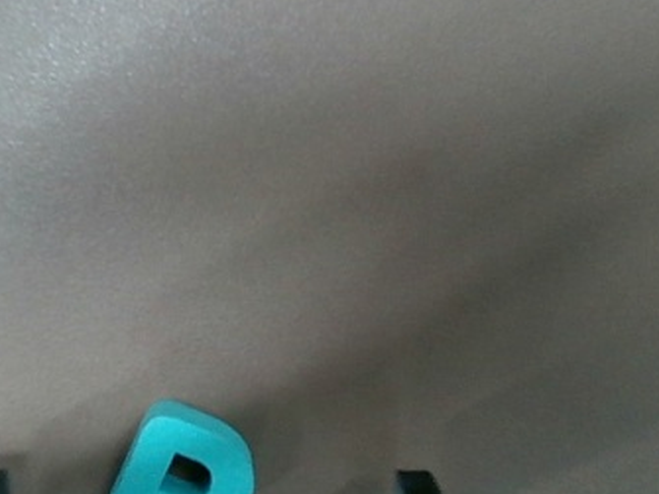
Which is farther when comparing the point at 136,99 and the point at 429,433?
the point at 429,433

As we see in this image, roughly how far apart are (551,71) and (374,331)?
0.062m

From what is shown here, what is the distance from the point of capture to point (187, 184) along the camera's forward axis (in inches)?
5.81

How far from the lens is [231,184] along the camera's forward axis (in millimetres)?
149

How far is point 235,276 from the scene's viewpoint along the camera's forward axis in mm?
152

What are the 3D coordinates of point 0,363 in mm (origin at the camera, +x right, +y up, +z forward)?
(-67, -24, 150)

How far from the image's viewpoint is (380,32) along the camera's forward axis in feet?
0.481

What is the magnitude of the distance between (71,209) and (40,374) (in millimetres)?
35

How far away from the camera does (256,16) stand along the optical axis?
0.143 metres

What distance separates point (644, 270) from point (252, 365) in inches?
3.22

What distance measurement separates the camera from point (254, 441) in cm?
15.9

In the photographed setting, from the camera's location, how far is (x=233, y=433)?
0.508 ft

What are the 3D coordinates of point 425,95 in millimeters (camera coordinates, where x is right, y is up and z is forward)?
(18, 30, 150)

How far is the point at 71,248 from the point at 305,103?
0.054 m

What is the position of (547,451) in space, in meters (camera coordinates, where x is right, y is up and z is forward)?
(0.045, -0.043, 0.167)

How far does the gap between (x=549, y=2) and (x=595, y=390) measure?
7.9 centimetres

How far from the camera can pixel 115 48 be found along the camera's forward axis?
141 mm

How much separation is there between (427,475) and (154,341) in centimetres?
5.9

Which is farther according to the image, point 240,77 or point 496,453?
point 496,453

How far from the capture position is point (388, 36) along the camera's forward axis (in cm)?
14.7
